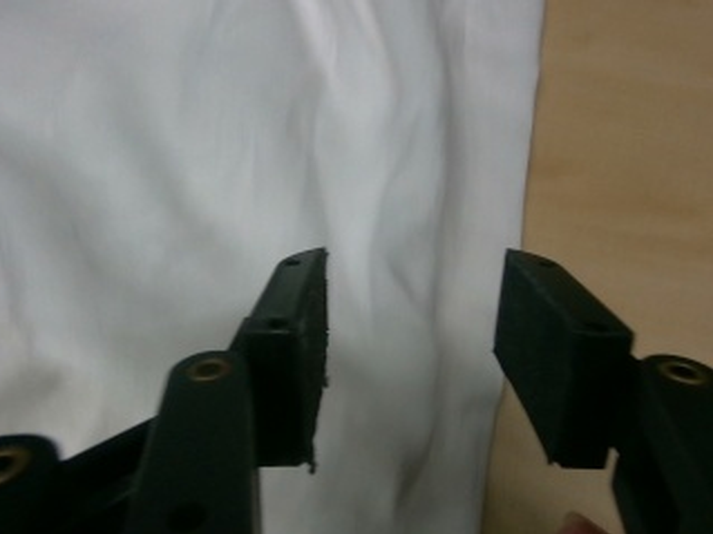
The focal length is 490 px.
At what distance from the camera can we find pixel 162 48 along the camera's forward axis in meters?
0.271

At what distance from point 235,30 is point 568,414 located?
0.273m

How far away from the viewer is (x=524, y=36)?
255 millimetres

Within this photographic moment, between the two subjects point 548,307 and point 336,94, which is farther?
point 336,94

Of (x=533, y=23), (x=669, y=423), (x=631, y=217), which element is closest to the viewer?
(x=669, y=423)

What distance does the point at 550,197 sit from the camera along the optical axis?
7.65 inches

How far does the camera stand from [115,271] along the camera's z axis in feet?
0.684

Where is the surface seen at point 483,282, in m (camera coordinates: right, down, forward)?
(0.052, 0.006, 0.196)

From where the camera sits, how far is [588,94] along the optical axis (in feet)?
0.751

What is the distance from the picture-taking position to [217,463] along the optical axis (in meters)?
0.055

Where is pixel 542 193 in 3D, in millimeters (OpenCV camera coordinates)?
(76, -30, 196)

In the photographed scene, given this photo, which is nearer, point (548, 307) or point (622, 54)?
point (548, 307)

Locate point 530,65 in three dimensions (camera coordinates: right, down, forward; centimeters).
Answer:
(8.8, -10.2, 24.3)

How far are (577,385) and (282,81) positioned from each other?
0.731ft

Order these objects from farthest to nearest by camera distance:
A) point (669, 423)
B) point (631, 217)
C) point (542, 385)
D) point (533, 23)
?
1. point (533, 23)
2. point (631, 217)
3. point (542, 385)
4. point (669, 423)

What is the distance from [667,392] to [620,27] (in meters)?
0.260

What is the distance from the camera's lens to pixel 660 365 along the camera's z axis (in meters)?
0.071

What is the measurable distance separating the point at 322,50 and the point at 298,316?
22.2 centimetres

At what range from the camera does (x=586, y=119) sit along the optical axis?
0.719 feet

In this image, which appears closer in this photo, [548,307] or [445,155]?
[548,307]

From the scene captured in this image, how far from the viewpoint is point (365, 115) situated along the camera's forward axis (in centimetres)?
23.4

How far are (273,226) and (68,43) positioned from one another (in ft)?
0.591

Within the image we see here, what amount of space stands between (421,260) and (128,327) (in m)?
0.123
